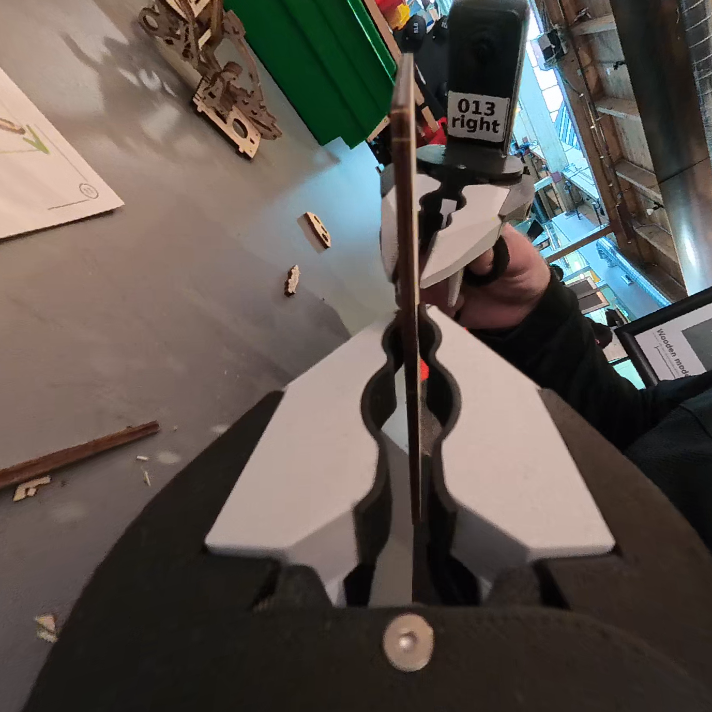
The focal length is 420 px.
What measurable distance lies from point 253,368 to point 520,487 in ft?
0.55

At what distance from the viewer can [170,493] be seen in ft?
0.25

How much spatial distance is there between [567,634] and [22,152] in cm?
21.2

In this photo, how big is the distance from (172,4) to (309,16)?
23.2cm

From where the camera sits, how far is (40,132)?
175mm

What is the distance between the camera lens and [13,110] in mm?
170

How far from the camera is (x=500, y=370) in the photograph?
97 mm

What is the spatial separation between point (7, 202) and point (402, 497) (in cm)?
24.2

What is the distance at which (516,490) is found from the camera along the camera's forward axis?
69 millimetres

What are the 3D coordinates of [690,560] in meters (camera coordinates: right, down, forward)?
(0.049, 0.030, 0.055)

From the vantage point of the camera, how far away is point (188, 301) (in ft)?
0.66

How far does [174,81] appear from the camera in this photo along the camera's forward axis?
0.28 metres

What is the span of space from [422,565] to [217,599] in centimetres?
23.5

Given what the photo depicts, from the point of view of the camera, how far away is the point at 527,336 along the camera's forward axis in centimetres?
34.5

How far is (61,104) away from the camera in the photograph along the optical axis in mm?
192

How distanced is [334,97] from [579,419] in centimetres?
45.5

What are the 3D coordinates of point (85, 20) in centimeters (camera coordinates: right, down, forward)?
(-13.2, -16.8, 22.9)

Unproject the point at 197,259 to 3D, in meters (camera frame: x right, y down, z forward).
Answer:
(-0.076, -0.048, 0.218)
